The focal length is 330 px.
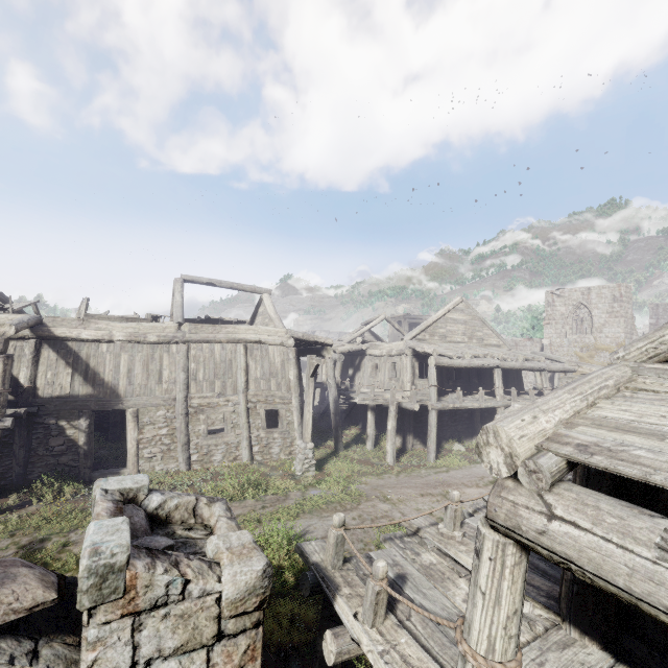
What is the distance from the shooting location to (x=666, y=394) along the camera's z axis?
332 cm

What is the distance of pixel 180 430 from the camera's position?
13.2 m

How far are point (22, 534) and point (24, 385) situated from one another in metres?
5.17

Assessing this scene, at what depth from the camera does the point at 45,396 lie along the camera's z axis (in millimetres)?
11562

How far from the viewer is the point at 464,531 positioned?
6.05 m

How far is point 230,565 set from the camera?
2934 millimetres

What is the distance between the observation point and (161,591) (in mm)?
2576

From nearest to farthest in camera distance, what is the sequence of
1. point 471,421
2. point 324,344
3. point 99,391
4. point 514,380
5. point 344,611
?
point 344,611 < point 99,391 < point 324,344 < point 471,421 < point 514,380

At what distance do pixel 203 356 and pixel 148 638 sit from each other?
12310 mm

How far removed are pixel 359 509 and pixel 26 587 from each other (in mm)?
9201

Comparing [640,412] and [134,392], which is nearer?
[640,412]

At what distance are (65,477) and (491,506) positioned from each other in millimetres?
14022

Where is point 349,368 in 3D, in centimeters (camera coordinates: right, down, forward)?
(115, 265, 2530)

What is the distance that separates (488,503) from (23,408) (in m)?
13.8

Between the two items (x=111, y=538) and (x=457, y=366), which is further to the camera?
(x=457, y=366)

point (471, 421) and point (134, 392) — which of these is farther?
point (471, 421)

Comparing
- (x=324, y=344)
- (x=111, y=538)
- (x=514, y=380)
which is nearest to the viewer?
(x=111, y=538)

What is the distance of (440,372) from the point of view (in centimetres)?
1988

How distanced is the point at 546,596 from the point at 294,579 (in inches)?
195

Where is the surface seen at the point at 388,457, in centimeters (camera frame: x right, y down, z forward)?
(252, 568, 1534)

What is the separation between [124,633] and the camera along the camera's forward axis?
246 centimetres

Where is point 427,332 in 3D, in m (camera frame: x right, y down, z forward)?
(5.64, -0.09, 20.17)

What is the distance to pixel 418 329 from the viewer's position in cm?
1980
